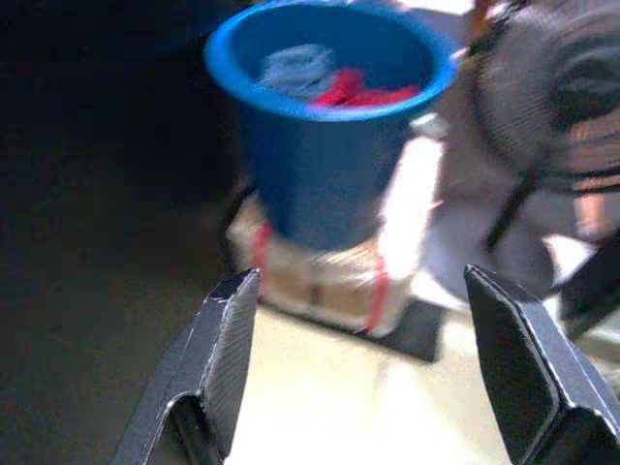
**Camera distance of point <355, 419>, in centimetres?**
Around 75.8cm.

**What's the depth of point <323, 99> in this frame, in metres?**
Approximately 0.623m.

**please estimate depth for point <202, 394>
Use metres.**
0.069m.

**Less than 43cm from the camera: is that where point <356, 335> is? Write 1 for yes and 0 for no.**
0

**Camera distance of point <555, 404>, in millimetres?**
68mm.

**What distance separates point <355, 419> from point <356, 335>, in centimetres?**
It's about 16.4cm.

